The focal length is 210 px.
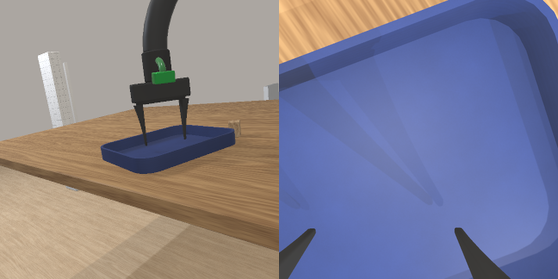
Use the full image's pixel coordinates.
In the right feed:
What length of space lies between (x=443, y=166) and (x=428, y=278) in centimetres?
8.6

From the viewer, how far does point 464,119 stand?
6.23 inches

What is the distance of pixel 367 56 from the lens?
14.3cm

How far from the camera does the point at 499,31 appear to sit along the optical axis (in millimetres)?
157

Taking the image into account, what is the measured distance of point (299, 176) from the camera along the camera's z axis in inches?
5.82

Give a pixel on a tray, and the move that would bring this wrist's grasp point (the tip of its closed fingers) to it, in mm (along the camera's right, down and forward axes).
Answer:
[410,151], offset (16, -54, 12)

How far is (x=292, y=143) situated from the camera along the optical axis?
0.146m

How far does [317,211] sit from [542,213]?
0.552ft

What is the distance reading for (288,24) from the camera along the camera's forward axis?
143 mm

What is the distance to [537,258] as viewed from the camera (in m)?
0.172

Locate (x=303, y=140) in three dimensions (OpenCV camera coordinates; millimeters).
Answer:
(-83, 1, 147)

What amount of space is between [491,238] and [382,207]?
0.280 feet

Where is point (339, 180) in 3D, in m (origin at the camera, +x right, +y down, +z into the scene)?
(-0.058, 0.030, 0.151)

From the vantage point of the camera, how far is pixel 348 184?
5.99 inches

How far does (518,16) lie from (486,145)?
0.087 meters
